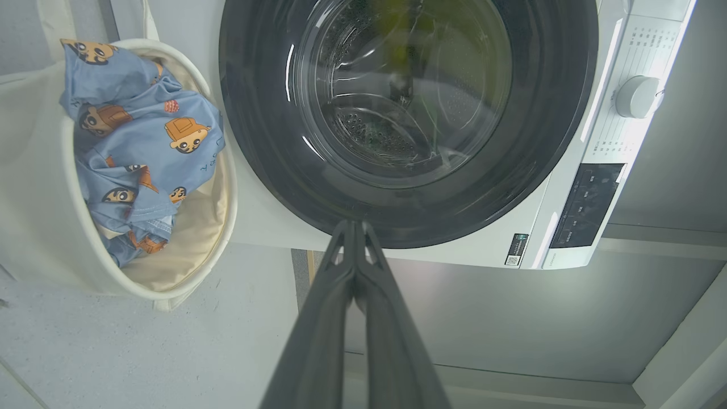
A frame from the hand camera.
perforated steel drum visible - Y
